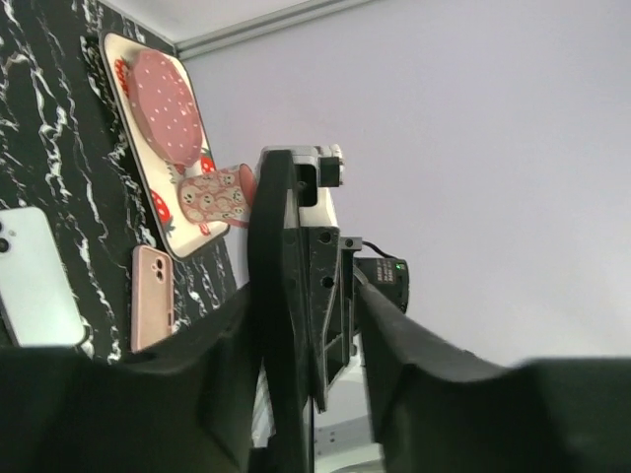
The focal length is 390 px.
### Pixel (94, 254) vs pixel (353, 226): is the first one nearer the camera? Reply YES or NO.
YES

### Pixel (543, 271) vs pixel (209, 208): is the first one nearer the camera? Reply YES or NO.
NO

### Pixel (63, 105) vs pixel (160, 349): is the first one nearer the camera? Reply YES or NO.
NO

